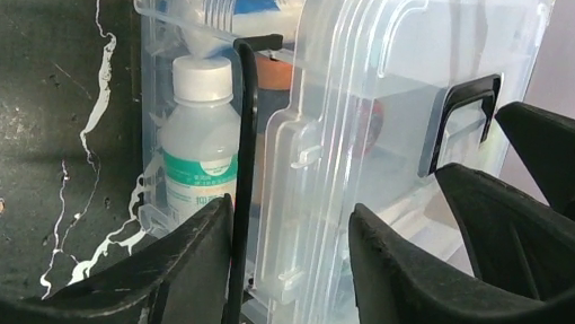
On screen, must the white bottle move down or up to reach the lid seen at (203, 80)?
[A] up
[B] down
Answer:
[A] up
Is the lid too wide for gripper fingers that max out at 0.034 meters?
[A] No
[B] Yes
Answer:
[A] No
